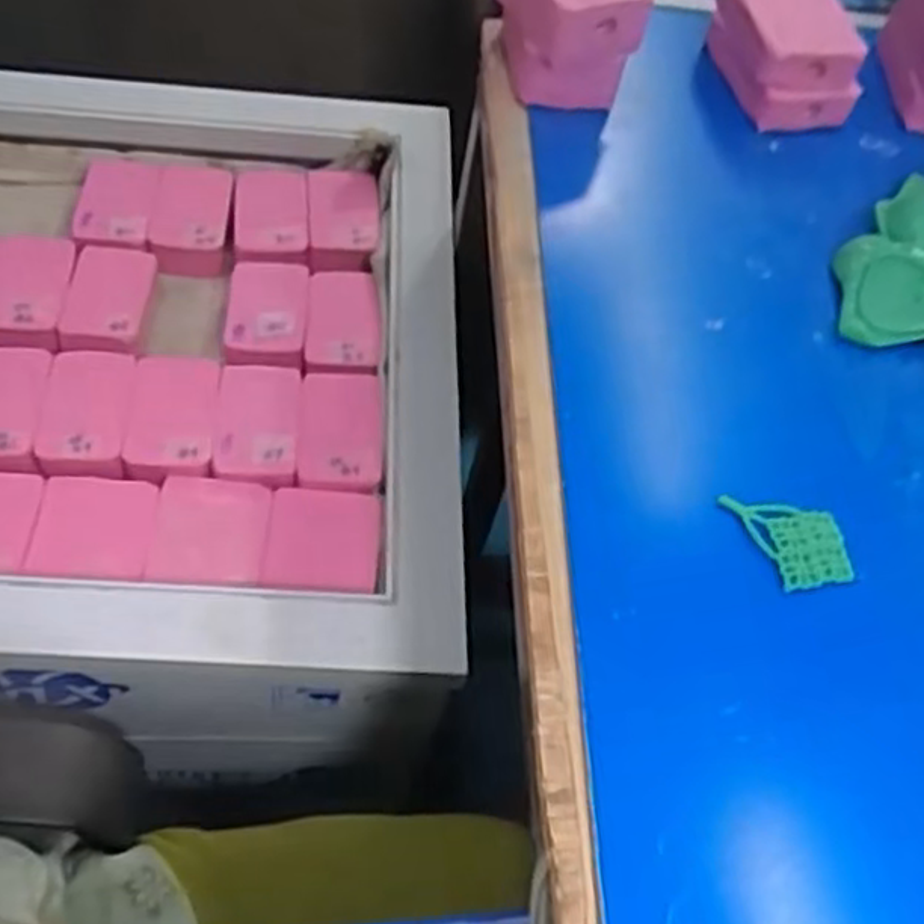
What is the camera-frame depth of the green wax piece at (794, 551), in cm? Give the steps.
Edges: (717, 498), (853, 580)
Physical span across the view ≈ 5.3 cm
Span in the image = √((853 − 717)² + (580 − 498)²) = 159 px
Focal length ≈ 1020 px
Depth = focal length × physical span ÷ span in the image = 1020 × 5.3 ÷ 159 = 34.0 cm
